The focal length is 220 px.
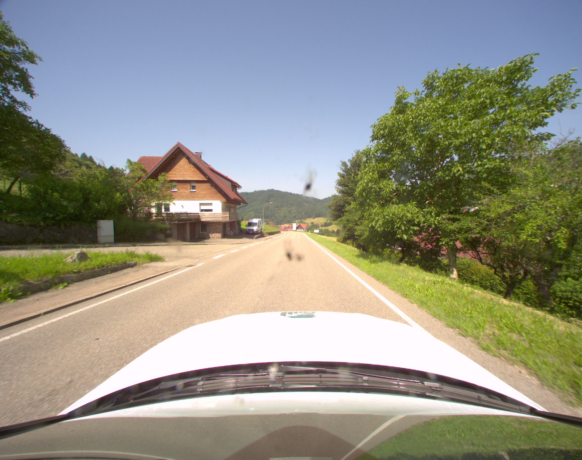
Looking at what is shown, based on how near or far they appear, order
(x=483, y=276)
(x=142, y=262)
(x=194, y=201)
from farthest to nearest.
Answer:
(x=194, y=201), (x=483, y=276), (x=142, y=262)

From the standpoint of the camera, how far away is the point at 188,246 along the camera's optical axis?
54.3ft

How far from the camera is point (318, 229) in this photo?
209 feet

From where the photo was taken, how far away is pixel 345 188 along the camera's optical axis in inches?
892

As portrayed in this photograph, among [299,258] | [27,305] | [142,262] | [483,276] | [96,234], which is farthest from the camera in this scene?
[483,276]

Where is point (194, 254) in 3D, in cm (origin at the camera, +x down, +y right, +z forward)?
(144, -570, 1240)

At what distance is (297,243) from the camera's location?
23091 mm

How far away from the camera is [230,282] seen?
20.7 feet

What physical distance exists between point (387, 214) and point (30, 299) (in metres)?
10.2

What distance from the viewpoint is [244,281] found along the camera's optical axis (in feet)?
20.8

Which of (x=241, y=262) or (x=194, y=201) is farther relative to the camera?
(x=194, y=201)

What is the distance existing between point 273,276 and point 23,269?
6.16 metres

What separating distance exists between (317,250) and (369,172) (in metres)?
7.14

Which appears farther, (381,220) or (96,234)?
(96,234)

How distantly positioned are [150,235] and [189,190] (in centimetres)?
1189

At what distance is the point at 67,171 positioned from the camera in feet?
56.7

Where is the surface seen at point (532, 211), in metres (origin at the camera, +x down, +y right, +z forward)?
(-0.37, 5.23, 4.80)

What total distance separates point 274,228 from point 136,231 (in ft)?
175

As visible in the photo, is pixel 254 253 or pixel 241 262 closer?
pixel 241 262

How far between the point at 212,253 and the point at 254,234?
77.5 feet

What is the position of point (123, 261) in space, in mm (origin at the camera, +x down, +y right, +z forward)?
(1162, -6203, 7881)

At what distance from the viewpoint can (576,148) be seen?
589 centimetres

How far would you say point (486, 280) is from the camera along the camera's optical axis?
21.1 meters
